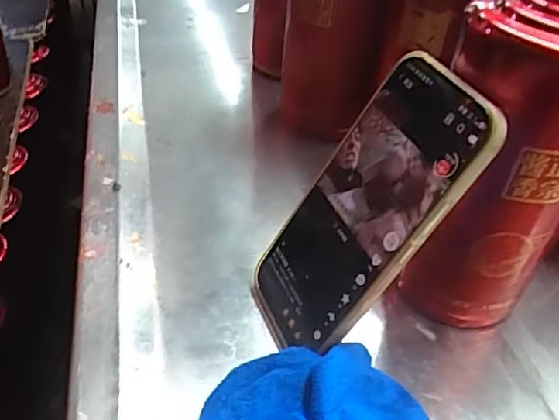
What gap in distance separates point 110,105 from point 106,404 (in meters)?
0.285

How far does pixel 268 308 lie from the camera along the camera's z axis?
341mm

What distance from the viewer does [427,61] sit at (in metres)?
0.273

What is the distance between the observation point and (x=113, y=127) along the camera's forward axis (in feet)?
1.564

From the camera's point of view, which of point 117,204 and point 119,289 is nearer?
point 119,289

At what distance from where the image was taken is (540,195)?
0.269 m

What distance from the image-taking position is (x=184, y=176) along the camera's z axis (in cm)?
43.8

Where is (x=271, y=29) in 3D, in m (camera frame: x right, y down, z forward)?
(-0.011, -0.252, 0.807)

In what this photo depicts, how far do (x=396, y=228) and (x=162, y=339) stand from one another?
13.9 centimetres

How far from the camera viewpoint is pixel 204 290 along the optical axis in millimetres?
345

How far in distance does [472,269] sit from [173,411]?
0.169 m

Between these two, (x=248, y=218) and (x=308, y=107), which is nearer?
(x=248, y=218)

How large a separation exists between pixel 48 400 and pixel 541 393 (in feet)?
1.866

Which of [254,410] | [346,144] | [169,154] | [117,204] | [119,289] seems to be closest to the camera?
[254,410]

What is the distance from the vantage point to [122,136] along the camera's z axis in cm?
46.7

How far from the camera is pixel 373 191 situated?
11.32 inches

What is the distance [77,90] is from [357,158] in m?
1.054

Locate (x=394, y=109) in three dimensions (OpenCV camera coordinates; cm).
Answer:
(5.7, -5.0, 28.6)

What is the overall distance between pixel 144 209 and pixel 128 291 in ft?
0.255

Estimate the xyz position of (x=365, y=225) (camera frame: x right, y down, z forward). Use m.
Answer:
(0.043, 0.007, 0.285)

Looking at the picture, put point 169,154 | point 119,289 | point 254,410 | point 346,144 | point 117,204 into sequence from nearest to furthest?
point 254,410
point 346,144
point 119,289
point 117,204
point 169,154

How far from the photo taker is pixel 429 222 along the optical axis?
25.7cm

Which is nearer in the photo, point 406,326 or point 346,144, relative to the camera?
point 346,144
